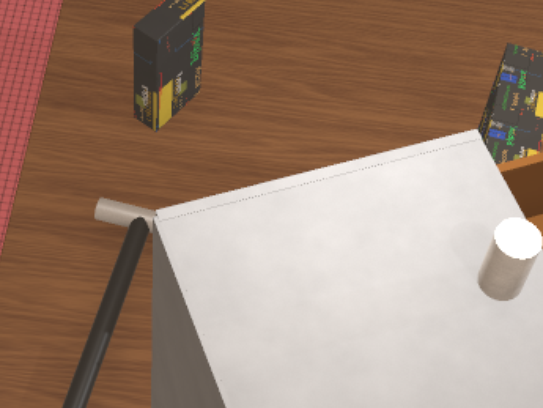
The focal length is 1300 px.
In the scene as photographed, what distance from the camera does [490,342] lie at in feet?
3.053

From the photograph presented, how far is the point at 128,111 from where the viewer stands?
1676 mm

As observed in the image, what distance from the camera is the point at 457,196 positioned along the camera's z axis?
100.2 centimetres

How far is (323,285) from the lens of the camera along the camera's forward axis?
946mm

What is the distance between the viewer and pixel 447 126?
1.705m

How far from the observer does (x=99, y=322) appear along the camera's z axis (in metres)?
1.472

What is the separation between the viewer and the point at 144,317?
4.949 feet

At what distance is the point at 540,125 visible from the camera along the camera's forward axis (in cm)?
136.0

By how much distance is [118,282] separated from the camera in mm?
1502
